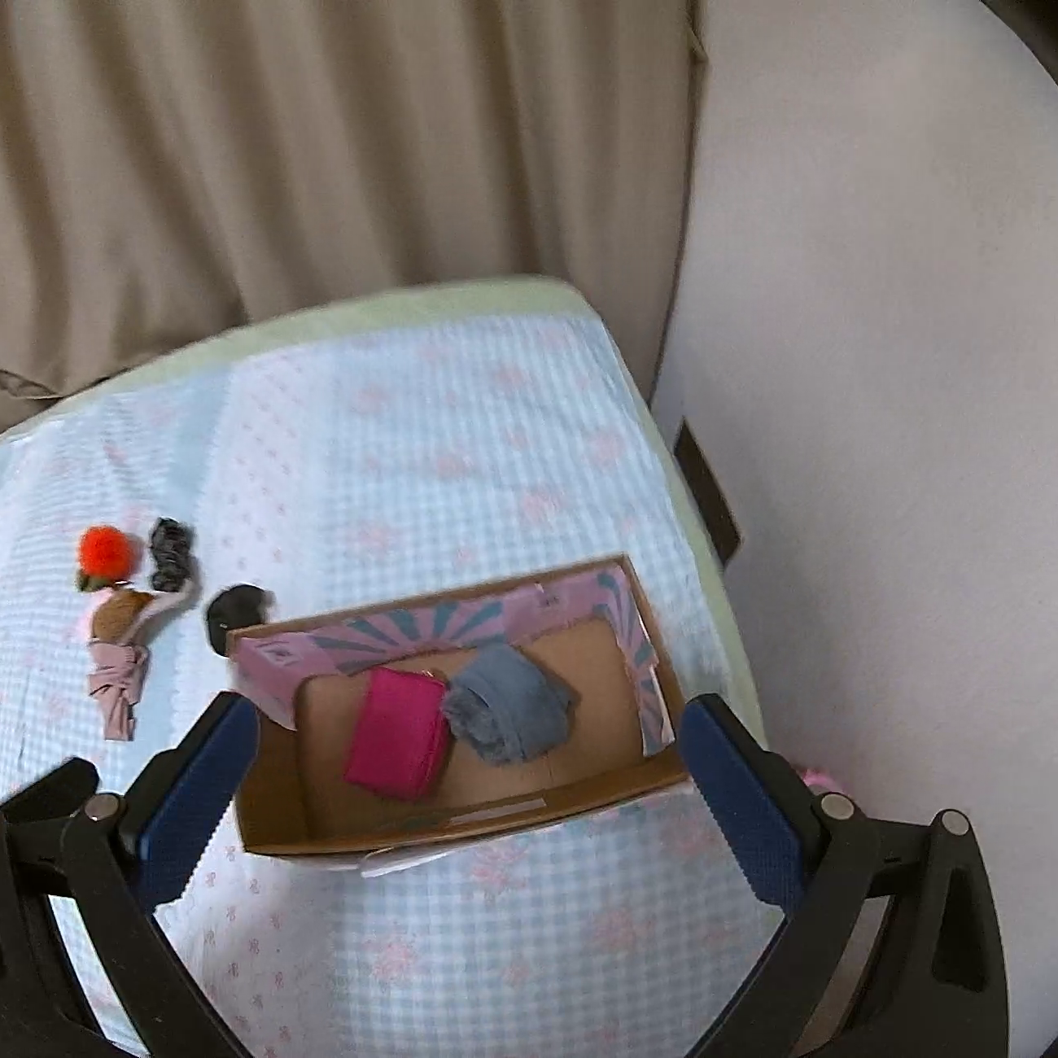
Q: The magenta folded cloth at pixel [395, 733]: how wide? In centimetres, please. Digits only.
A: 7.2
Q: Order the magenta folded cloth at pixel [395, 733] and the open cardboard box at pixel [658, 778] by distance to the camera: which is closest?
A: open cardboard box
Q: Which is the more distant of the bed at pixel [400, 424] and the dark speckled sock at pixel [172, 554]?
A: bed
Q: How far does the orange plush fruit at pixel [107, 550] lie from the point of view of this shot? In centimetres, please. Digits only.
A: 47.0
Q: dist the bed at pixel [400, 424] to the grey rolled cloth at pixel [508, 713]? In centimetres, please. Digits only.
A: 35.9
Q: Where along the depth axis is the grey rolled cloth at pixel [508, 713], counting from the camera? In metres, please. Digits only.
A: 0.325
